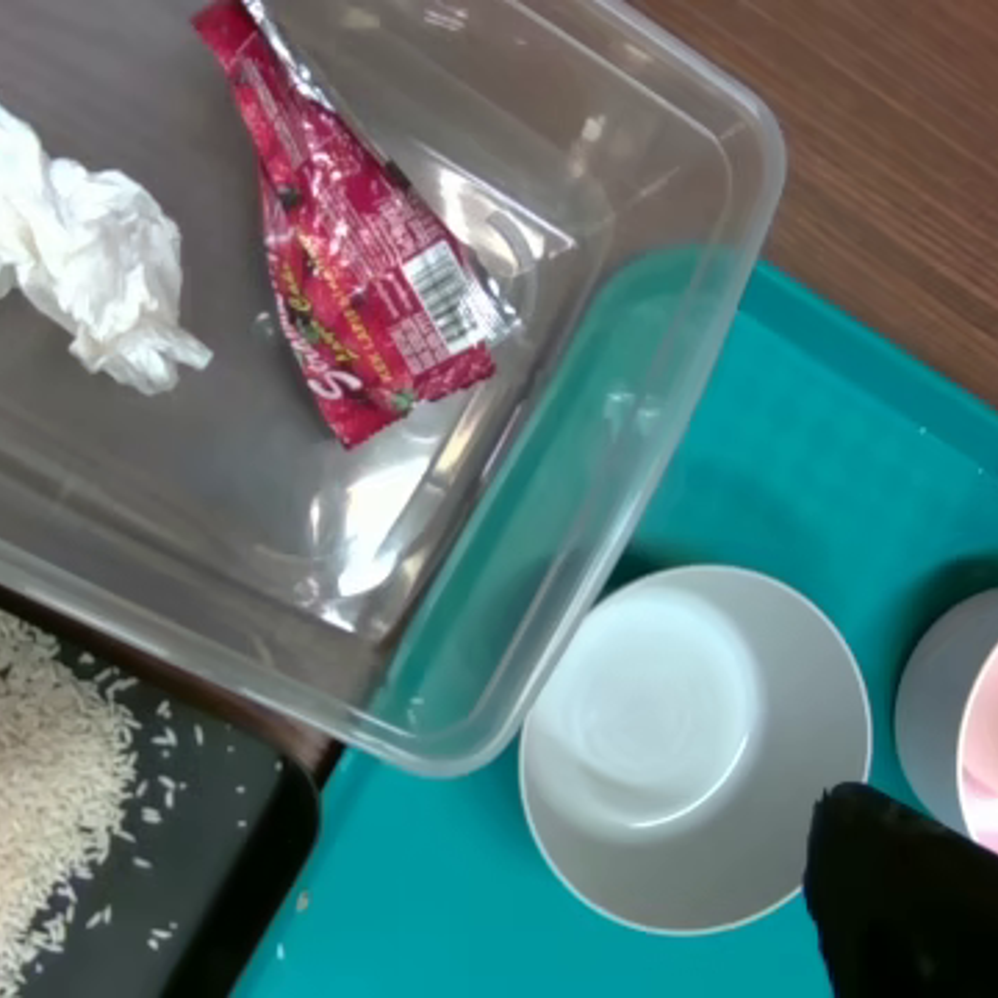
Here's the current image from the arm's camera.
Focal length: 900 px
In this image, the white tissue at x=6, y=220 sits on the gripper's left.
The sideways correction needed to align the end effector with the red snack wrapper at x=389, y=309 is 0.3 centimeters to the right.
Only counting the approach direction, the red snack wrapper at x=389, y=309 is forward of the fingertip plane by 21.0 centimeters.
